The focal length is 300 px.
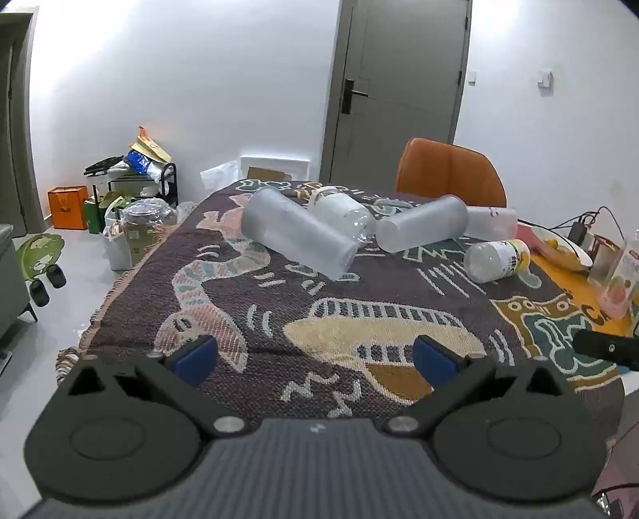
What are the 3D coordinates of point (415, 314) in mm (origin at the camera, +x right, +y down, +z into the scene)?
(117, 56, 337)

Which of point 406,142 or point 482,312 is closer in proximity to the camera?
point 482,312

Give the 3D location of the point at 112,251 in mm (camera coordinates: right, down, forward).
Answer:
(-1150, -89, 1382)

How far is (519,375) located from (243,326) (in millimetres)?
252

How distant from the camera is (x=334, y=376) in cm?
25.0

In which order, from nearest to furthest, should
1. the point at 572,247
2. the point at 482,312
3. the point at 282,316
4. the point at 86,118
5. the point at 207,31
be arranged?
1. the point at 282,316
2. the point at 482,312
3. the point at 572,247
4. the point at 207,31
5. the point at 86,118

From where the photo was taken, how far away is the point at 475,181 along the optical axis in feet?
3.196

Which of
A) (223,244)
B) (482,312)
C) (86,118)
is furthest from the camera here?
(86,118)

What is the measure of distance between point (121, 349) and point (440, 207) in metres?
0.511

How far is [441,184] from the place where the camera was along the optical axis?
3.231 feet

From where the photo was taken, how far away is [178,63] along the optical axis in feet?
4.703

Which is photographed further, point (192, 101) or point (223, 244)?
point (192, 101)

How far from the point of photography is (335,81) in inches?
62.18

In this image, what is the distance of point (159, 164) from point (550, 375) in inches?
80.49

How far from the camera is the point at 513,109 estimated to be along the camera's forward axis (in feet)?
3.625

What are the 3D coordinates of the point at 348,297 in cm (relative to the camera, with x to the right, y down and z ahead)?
(3.8, 3.6, 35.3)

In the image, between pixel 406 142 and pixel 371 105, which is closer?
pixel 371 105

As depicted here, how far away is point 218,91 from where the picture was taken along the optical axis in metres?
1.573

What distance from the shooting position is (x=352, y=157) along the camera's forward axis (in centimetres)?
184.4

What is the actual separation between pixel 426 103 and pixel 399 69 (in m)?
0.289

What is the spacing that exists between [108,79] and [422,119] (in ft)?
7.310

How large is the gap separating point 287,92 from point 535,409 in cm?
193.1

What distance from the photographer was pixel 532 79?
906 millimetres
